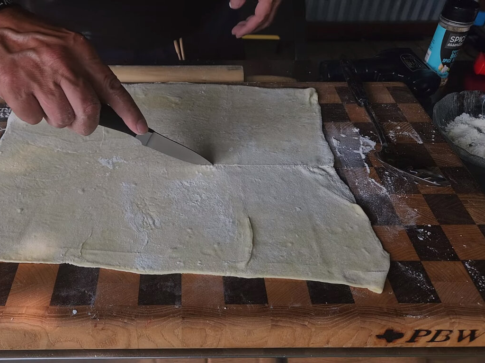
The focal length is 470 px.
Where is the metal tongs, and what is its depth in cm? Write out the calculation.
Location: (387, 150)
Edge pixels: (341, 61), (434, 186)
Size in the image = sqrt((434 - 341)^2 + (186 - 61)^2) = 156 px
Real size ≈ 17.4 cm
Depth = focal length * real size / size in the image = 470 * 17.4 / 156 = 52.4 cm
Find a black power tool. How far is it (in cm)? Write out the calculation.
Location: (390, 71)
Edge pixels: (321, 64), (439, 76)
Size in the image = sqrt((439 - 321)^2 + (76 - 64)^2) = 119 px
Real size ≈ 16.7 cm
Depth = focal length * real size / size in the image = 470 * 16.7 / 119 = 66.0 cm
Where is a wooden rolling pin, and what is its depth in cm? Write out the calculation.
Location: (178, 73)
Edge pixels: (112, 70), (243, 73)
Size in the image = sqrt((243 - 112)^2 + (73 - 70)^2) = 131 px
Real size ≈ 18.3 cm
Depth = focal length * real size / size in the image = 470 * 18.3 / 131 = 65.7 cm
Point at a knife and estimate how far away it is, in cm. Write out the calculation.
Location: (151, 139)
Edge pixels: (101, 114), (211, 165)
Size in the image = sqrt((211 - 101)^2 + (165 - 114)^2) = 121 px
Real size ≈ 13.0 cm
Depth = focal length * real size / size in the image = 470 * 13.0 / 121 = 50.5 cm
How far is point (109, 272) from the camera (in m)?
0.42
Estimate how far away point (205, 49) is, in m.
0.77
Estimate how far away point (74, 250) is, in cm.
43.1
